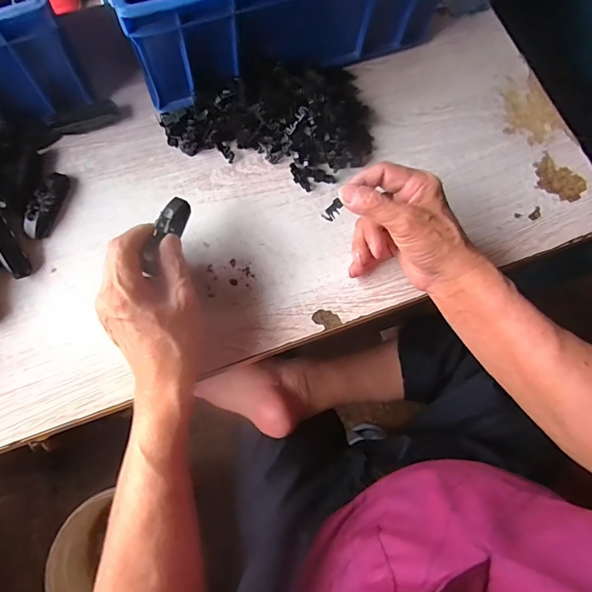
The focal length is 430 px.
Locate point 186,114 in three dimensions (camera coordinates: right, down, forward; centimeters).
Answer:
(-11.7, -19.3, 45.7)

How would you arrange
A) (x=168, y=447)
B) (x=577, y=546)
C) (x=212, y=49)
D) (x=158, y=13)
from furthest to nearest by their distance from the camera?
(x=212, y=49) > (x=158, y=13) > (x=168, y=447) > (x=577, y=546)

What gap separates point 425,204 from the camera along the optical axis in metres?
0.363

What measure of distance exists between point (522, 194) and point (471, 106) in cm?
12.1

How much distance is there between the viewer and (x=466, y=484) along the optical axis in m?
0.365

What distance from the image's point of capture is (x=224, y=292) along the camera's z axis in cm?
41.6

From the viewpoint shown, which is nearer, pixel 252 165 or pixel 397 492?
pixel 397 492

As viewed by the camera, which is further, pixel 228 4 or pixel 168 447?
pixel 228 4

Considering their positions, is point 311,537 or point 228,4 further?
point 311,537

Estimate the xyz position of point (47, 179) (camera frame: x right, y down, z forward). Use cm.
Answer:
(-25.0, -11.7, 42.9)

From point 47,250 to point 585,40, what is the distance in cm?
96.8

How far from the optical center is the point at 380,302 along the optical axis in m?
0.422

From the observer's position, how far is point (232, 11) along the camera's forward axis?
0.377m

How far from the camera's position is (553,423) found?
0.354m

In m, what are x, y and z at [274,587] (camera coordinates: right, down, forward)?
(-0.022, 0.303, 0.438)

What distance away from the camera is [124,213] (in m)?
0.437

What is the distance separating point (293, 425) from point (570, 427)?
0.307 meters

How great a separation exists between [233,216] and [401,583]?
0.350m

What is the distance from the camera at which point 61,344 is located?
15.34 inches

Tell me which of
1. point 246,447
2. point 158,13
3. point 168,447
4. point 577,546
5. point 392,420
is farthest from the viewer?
point 392,420

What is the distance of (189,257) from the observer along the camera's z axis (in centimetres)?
42.1

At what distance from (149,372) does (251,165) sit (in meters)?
0.247

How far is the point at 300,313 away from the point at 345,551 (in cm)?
21.6
